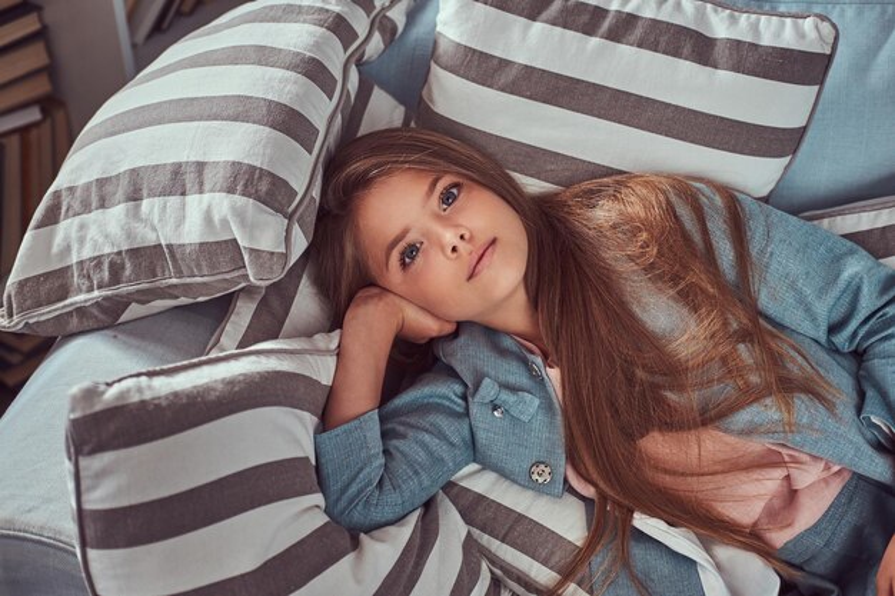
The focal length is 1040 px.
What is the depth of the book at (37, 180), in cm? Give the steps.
Endpoints: (26, 126), (26, 229)
Physical size ≈ 17.1 cm
Size in pixels = 229 - 126 = 103 px
Distance = focal length * physical size / size in pixels = 1040 * 17.1 / 103 = 172.7 cm
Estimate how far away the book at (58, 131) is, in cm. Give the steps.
Endpoints: (45, 99), (58, 172)
Physical size ≈ 12.6 cm
Size in pixels = sqrt((58 - 45)^2 + (172 - 99)^2) = 74 px
Distance = focal length * physical size / size in pixels = 1040 * 12.6 / 74 = 177.1 cm
